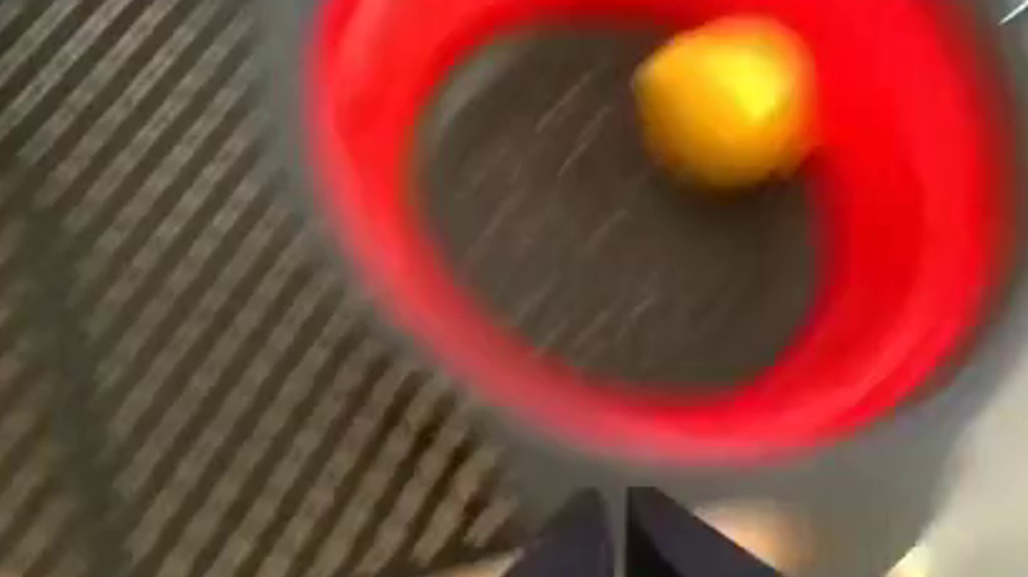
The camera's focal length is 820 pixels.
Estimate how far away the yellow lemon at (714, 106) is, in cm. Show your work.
Physical size ≈ 5.4 cm
Edges: (643, 122), (813, 85)
Size in pixels = √((813 − 643)² + (122 − 85)²) = 174 px
Depth = focal length × physical size / size in pixels = 820 × 5.4 / 174 = 25.4 cm
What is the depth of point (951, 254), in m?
0.218
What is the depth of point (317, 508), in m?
0.224
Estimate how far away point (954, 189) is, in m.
0.225
